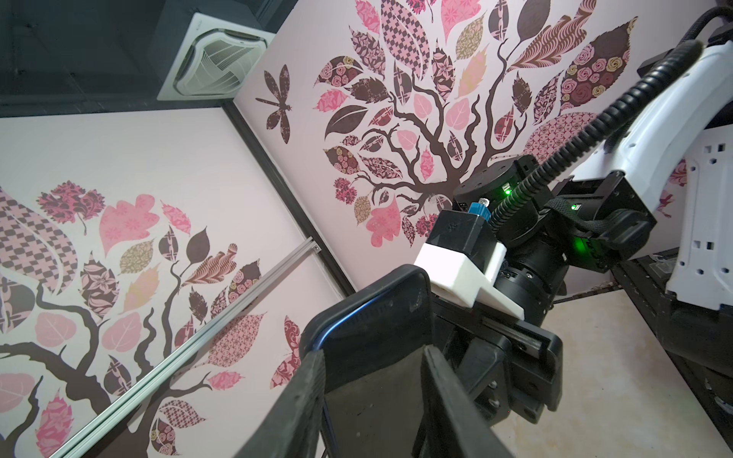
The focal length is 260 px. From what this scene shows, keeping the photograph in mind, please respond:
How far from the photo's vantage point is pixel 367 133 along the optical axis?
730 mm

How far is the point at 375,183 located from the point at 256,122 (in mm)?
473

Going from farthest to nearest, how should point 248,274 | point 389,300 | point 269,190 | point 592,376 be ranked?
1. point 269,190
2. point 248,274
3. point 592,376
4. point 389,300

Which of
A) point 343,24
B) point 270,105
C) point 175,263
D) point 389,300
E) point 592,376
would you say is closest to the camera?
point 389,300

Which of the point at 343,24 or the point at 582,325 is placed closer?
the point at 582,325

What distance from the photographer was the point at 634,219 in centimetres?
21.1

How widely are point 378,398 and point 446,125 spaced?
62.3 cm

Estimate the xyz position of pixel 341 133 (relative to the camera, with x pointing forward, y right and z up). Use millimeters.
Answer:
(764, -86, 236)

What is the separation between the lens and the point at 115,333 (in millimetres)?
487

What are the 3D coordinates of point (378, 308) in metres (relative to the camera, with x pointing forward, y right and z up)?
(0.117, 0.004, -0.039)

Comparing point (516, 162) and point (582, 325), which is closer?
point (516, 162)

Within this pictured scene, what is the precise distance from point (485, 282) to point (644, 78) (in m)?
0.11

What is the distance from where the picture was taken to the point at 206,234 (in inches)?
26.78

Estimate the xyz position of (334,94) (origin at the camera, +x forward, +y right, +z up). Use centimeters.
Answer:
(72.9, -10.3, 33.0)

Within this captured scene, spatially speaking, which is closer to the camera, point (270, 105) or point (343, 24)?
point (343, 24)

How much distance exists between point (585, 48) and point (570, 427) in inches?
24.72

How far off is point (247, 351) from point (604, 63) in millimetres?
983

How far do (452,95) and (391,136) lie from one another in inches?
7.02

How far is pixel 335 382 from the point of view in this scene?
0.344 ft

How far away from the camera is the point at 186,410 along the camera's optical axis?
52.7 cm

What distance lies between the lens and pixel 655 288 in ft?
1.65

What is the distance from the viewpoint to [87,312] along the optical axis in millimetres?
469

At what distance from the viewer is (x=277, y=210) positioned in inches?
34.98
